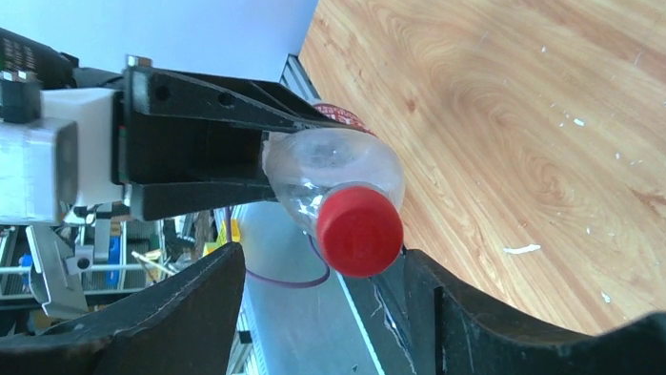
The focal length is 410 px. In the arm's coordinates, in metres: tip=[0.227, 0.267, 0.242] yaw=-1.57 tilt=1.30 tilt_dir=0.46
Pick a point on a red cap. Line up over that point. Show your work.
Red cap: pixel (361, 231)
Where the gripper would land: (625, 259)
Offset right in the picture ≈ 0.016 m (as if seen from straight overhead; perspective puts the point's pixel left of the landing spot)
Offset up in the picture ≈ 0.006 m
Picture right, in the arm's axes = (cos(yaw), sin(yaw)) = (cos(-1.57), sin(-1.57)) = (0.001, -1.000)
Picture up, in the arm's axes = (-sin(yaw), cos(yaw)) = (1.000, 0.001)
Move = offset right × picture right + offset up × picture up = 0.016 × (0.001, -1.000) + 0.006 × (1.000, 0.001) = (0.006, -0.016) m
Target = tip + move = (0.227, 0.267) + (0.006, -0.016) = (0.233, 0.251) m
Length of the move = √(0.006² + (-0.016)²) = 0.017 m
Lined up before the move (within 0.02 m)? 0.017 < 0.02, so yes
